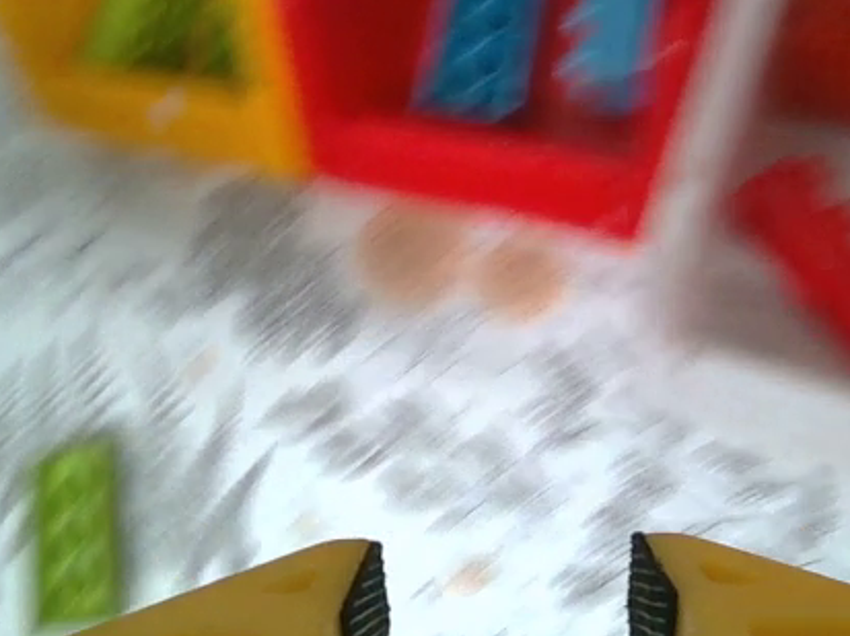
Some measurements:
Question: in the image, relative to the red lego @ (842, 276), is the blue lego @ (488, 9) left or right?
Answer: left

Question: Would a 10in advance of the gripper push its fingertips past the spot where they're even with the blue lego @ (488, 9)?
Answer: yep

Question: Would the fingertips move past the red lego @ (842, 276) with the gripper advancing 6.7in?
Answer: yep

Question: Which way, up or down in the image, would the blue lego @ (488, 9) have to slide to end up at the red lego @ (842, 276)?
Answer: down

